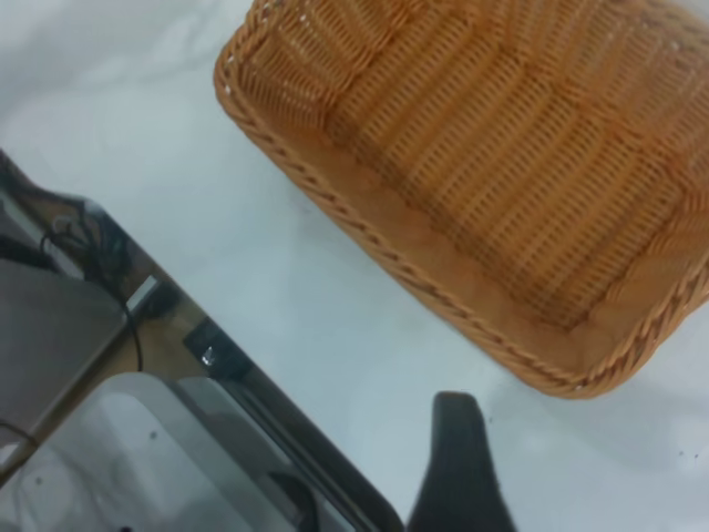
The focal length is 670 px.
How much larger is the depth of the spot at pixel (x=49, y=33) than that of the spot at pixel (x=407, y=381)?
10.0 cm.
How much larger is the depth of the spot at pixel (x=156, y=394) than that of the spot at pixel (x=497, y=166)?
36.7 cm.
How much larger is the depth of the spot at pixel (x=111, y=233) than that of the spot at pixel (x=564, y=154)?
97.9 cm.
